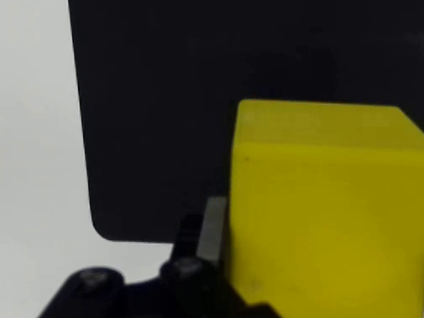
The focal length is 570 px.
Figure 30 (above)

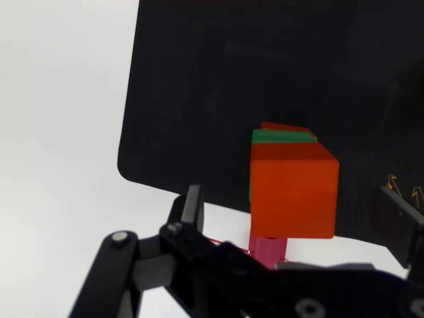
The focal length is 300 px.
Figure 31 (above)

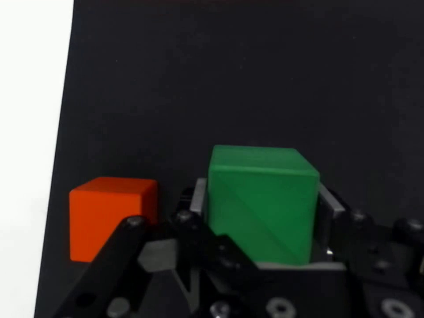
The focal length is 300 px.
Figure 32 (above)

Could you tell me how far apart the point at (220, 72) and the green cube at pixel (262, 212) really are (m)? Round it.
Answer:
0.13 meters
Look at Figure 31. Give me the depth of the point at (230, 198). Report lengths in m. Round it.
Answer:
0.35 meters
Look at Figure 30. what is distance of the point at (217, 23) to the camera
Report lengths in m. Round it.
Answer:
0.43 meters
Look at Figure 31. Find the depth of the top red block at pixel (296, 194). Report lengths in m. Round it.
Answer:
0.17 meters
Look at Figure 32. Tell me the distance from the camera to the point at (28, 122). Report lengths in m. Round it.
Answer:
0.24 meters
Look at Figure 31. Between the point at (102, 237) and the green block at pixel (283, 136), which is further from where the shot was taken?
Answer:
the point at (102, 237)
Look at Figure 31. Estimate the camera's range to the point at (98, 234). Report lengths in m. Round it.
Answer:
0.38 meters
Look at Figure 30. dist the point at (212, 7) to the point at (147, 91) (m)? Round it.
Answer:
0.08 meters
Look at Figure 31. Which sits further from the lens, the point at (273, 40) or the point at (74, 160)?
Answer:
the point at (74, 160)
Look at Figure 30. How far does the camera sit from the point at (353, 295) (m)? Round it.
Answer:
0.15 meters
